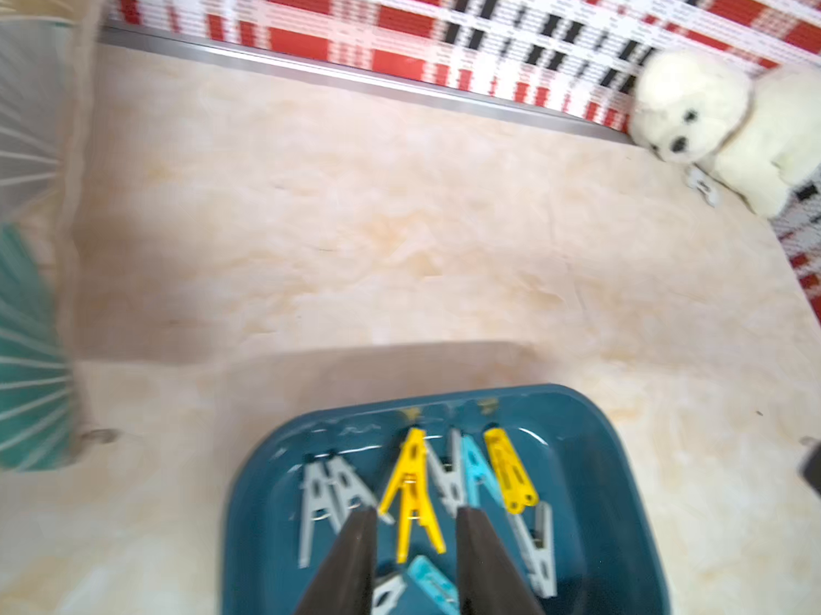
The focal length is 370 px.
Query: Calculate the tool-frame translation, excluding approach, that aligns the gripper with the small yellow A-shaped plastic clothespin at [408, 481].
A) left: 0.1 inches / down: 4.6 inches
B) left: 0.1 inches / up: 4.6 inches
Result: A
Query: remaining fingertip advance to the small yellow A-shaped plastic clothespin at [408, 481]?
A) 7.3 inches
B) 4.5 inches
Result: B
